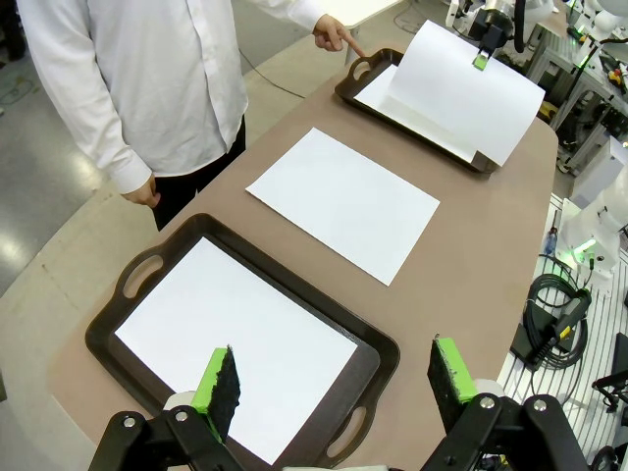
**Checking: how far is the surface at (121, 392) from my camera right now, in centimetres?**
42.7 cm

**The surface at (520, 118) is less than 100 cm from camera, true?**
yes

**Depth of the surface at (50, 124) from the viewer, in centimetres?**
183.9 cm

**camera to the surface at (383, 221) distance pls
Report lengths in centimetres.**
61.5 cm

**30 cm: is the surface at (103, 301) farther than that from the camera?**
yes

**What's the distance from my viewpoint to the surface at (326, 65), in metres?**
2.338 m

